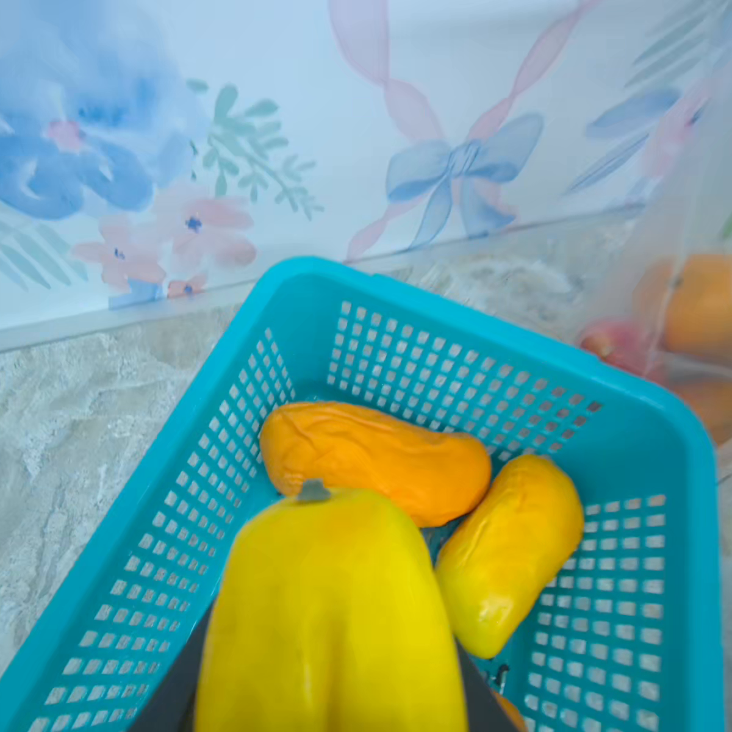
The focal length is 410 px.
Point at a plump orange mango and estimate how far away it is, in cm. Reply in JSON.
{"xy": [334, 443], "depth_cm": 24.7}
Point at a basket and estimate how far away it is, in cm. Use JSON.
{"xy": [610, 657], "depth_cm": 20.4}
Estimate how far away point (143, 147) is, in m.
0.281
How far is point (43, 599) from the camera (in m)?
0.263
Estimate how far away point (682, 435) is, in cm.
21.9
